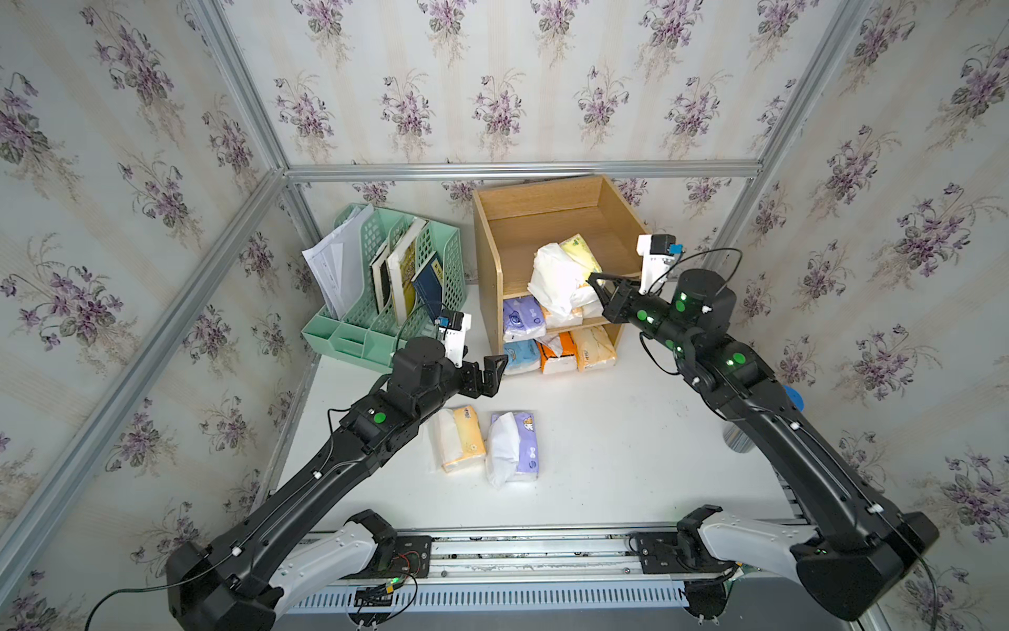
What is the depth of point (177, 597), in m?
0.390
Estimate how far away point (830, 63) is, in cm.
77.1
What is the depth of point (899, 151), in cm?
67.2
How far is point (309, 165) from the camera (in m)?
0.952
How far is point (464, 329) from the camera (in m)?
0.632
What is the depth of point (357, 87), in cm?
83.7
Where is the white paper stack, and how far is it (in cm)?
(337, 262), 93.1 cm
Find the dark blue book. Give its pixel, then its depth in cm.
(429, 282), 103.0 cm
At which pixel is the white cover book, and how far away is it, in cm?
(380, 266), 97.4 cm
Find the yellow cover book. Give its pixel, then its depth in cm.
(402, 262), 91.8 cm
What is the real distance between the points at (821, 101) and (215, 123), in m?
1.247
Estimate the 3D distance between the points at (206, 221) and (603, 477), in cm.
95.8
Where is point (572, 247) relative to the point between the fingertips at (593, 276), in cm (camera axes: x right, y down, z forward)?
-3.1, -5.6, 3.2
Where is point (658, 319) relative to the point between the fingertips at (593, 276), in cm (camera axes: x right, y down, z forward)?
7.3, 7.4, -10.1
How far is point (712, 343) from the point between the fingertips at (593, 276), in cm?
22.6
